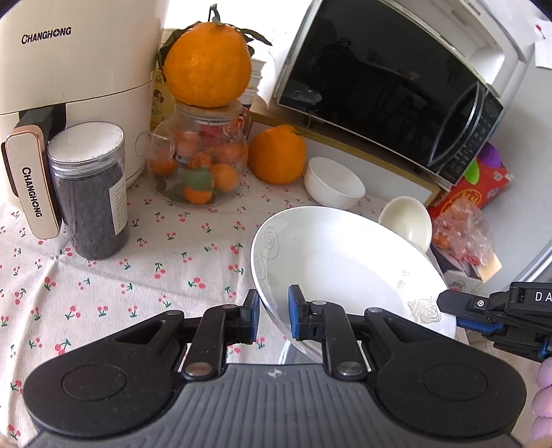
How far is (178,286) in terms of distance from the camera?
240mm

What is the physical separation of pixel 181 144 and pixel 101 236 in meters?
0.138

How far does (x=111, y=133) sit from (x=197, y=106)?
0.103 metres

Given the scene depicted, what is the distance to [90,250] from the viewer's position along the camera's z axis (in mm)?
210

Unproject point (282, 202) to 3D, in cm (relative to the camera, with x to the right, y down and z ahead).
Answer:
(1.3, -4.7, 39.2)

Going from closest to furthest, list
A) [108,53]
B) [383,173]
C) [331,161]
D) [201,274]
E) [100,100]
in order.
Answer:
[108,53]
[100,100]
[201,274]
[331,161]
[383,173]

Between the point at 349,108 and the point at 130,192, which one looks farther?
the point at 349,108

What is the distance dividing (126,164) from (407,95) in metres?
0.448

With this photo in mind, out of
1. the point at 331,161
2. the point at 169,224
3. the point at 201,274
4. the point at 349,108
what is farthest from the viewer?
the point at 331,161

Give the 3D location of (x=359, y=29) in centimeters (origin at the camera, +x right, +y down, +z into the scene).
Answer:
(13.1, -31.0, 28.2)

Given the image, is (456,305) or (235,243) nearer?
(456,305)

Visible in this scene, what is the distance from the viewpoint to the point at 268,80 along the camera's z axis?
389 mm

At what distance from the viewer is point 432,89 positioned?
342mm

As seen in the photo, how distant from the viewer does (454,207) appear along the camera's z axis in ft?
2.161

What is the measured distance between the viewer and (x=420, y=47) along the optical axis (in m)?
0.290

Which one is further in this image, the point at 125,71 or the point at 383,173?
the point at 383,173

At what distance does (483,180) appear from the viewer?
0.579 metres

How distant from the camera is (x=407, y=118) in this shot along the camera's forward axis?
39.0cm

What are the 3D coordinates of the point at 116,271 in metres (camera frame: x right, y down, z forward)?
(-0.159, 0.038, 0.222)

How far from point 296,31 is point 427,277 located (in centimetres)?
37.4

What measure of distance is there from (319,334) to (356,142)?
48.9 centimetres

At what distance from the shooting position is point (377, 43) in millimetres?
296

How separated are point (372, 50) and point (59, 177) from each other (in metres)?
0.436
